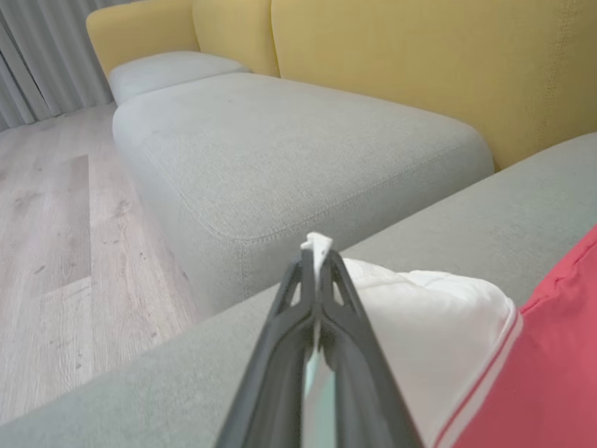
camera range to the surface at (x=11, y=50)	263 cm
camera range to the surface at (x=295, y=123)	69 cm
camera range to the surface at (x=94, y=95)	300 cm
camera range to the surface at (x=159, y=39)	229 cm
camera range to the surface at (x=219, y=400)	23 cm
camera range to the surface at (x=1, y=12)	251 cm
